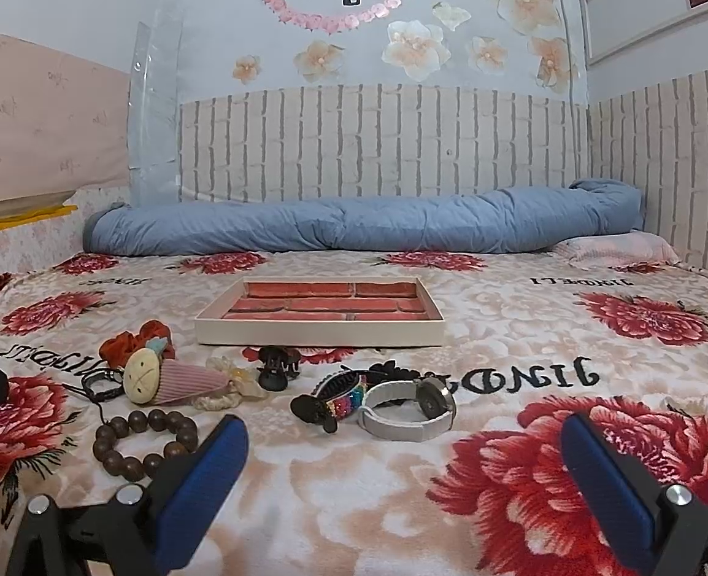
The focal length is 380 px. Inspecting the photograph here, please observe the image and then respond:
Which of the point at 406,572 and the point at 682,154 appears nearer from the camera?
the point at 406,572

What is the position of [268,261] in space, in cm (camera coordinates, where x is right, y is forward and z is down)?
(-23.3, 100.8, -7.3)

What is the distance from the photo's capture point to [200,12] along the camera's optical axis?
1.314 metres

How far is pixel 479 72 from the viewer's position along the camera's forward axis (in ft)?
4.364

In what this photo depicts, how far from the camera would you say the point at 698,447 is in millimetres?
183

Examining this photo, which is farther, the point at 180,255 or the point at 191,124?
the point at 191,124

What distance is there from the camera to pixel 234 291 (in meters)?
0.631

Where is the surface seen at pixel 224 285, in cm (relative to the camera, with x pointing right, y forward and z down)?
(-27.5, 77.3, -0.8)

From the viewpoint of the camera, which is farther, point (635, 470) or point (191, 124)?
point (191, 124)

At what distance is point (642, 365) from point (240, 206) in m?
1.199

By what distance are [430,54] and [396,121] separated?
0.333 metres

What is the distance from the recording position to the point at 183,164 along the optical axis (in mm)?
1508

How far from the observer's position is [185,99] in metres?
1.429

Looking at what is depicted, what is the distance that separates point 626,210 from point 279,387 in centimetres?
115.6

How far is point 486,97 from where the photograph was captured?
1356 millimetres

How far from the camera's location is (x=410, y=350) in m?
0.458

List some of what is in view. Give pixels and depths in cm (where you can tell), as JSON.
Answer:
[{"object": "colourful clip", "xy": [334, 400], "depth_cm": 29.9}, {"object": "pink pillow", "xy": [615, 247], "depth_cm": 90.9}, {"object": "shallow tray", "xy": [318, 333], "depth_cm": 46.3}, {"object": "brown bead bracelet", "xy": [145, 443]}, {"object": "white-strap watch", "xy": [409, 410], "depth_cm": 32.2}]

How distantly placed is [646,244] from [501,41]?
1.044m
